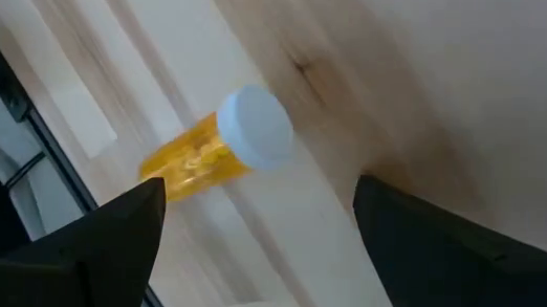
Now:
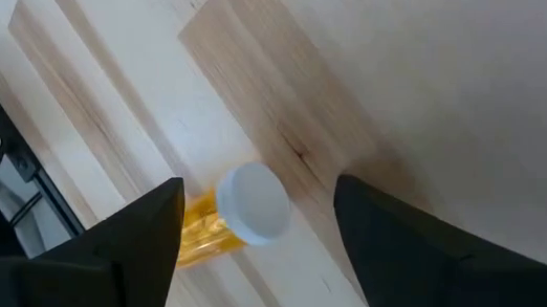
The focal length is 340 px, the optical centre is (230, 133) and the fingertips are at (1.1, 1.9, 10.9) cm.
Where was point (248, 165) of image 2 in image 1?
[250, 87]
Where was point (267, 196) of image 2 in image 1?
[269, 122]
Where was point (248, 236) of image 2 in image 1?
[248, 160]
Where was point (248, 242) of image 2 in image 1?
[248, 166]
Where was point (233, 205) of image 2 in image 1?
[233, 131]
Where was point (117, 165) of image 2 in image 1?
[114, 101]
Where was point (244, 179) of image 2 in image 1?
[245, 104]
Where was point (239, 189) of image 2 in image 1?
[239, 114]
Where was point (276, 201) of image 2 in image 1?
[277, 126]
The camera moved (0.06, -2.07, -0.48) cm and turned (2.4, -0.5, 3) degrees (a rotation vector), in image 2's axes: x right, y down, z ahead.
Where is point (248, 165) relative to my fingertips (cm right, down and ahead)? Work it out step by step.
Match in image 1: (250, 87)
Lens distortion: small
With the camera's turn undone = (250, 87) rotated by (-2.4, 0.5, -3) degrees = (251, 100)
Parallax in y = 100 - 165 = -65 px
Pixels from centre = 100 - 133 = -33 px
Depth = (focal length * move down - pixels from centre * move ahead) / parallax = (340 * (-2.07) - (-33) * (-0.48)) / (-65) = (-703.8 - 15.84) / (-65) = -719.64 / (-65) = 11.1 cm
Right of the camera = (x - centre x) * depth / focal length = (248 - 230) * 11.1 / 340 = 0.6 cm
Down from the camera = (y - centre y) * depth / focal length = (165 - 133) * 11.1 / 340 = 1.0 cm
Offset = (right, down, depth) - fingertips = (0.6, 1.0, 11.1) - (1.1, 1.9, 10.9) = (-0.5, -0.9, 0.2) cm
Would closing now pinch that exact spot? yes
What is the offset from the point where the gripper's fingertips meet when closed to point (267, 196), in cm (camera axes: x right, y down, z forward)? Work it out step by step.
Match in image 1: (269, 122)
Lens distortion: small
With the camera's turn undone = (269, 122) rotated by (-2.4, 0.5, -3) degrees = (272, 134)
Parallax in y = 134 - 196 = -62 px
Pixels from centre = 134 - 133 = 1 px
Depth = (focal length * move down - pixels from centre * move ahead) / parallax = (340 * (-2.07) - 1 * (-0.48)) / (-62) = (-703.8 - (-0.48)) / (-62) = -703.32 / (-62) = 11.3 cm
Right of the camera = (x - centre x) * depth / focal length = (267 - 230) * 11.3 / 340 = 1.2 cm
Down from the camera = (y - centre y) * depth / focal length = (196 - 133) * 11.3 / 340 = 2.1 cm
Offset = (right, down, depth) - fingertips = (1.2, 2.1, 11.3) - (1.1, 1.9, 10.9) = (0.1, 0.2, 0.4) cm
Would closing now pinch that exact spot? yes
